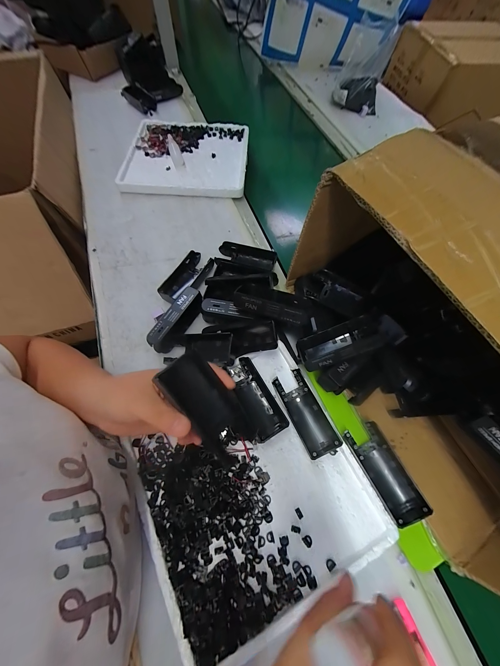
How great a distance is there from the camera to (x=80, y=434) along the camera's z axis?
0.219m

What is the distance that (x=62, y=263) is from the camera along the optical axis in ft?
1.453

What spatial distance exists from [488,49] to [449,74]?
260 mm

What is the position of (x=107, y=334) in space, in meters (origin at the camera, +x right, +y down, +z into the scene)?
(-0.233, 0.002, 0.381)

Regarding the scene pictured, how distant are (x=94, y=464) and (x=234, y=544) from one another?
17.6cm

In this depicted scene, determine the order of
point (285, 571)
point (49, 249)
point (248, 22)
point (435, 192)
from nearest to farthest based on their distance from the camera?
1. point (435, 192)
2. point (285, 571)
3. point (49, 249)
4. point (248, 22)

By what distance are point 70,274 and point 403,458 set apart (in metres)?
0.637

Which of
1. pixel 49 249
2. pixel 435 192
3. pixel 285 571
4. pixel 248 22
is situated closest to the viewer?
pixel 435 192

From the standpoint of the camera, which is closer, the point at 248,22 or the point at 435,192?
the point at 435,192

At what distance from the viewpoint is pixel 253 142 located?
1140 mm

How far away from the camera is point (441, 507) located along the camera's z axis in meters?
0.283

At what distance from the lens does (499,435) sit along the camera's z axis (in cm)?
28.0

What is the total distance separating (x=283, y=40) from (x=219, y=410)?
111.7 centimetres

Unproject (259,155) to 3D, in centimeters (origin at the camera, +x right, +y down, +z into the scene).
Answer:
(4.8, -91.8, 120.4)

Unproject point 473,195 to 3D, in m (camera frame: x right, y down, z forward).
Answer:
(0.179, -0.111, 0.187)

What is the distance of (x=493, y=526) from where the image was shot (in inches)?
10.97

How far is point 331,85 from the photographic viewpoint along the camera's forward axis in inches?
29.76

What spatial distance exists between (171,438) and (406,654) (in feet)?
0.859

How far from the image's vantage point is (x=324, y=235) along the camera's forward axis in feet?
1.028

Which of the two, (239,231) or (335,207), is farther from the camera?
(239,231)

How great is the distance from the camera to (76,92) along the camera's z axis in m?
0.676

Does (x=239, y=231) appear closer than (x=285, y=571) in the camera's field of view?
No

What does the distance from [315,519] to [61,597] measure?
9.41 inches
